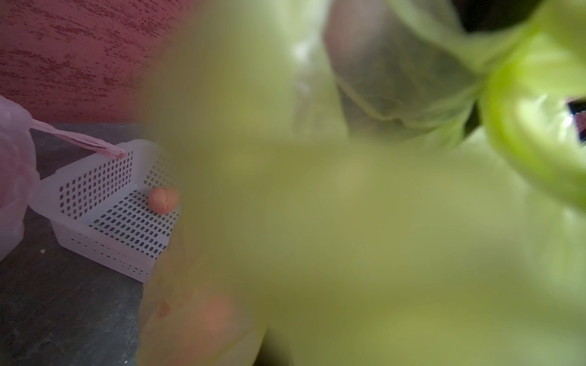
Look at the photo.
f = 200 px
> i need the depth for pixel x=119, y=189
44.2 cm
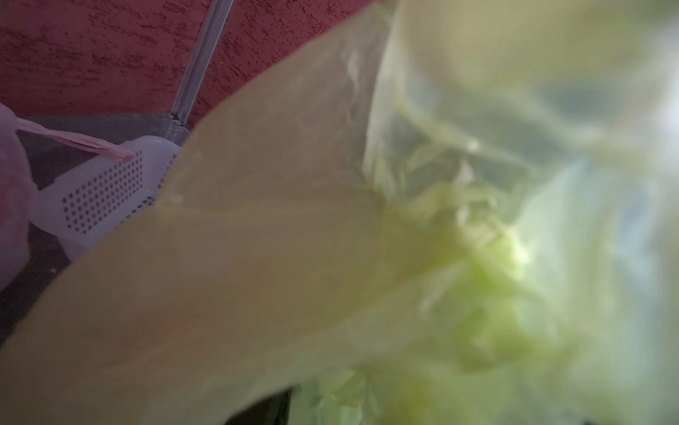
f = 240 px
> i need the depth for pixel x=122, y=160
37.8 cm
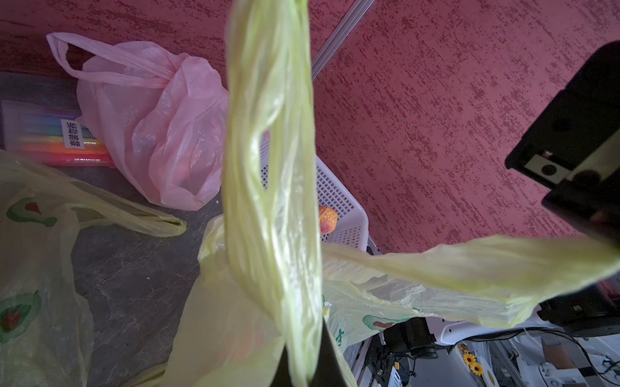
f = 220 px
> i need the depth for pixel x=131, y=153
31.2 cm
